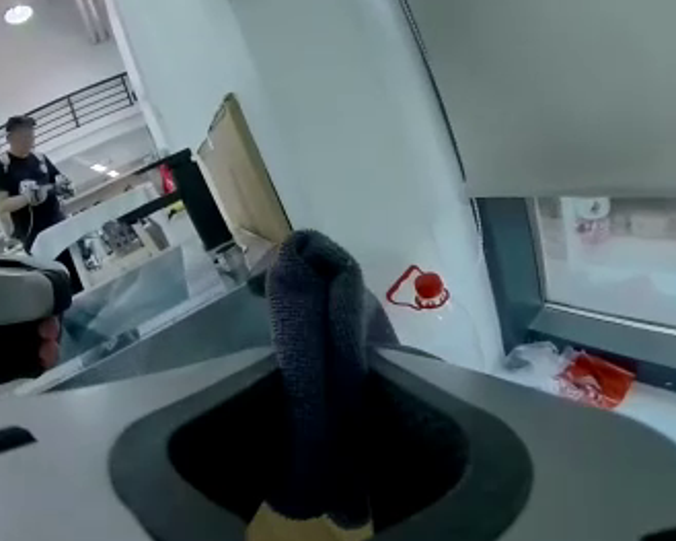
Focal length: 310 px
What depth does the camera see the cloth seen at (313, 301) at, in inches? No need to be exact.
Its depth is about 4 inches.

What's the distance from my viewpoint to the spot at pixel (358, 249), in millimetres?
Depth: 361 millimetres.

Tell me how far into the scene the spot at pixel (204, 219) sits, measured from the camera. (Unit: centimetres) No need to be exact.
The depth is 48 centimetres.

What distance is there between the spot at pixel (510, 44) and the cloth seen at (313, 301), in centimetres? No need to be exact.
Straight line: 33 centimetres.

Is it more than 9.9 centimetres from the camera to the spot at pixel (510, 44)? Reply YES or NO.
YES

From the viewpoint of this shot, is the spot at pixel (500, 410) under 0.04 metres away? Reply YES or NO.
NO

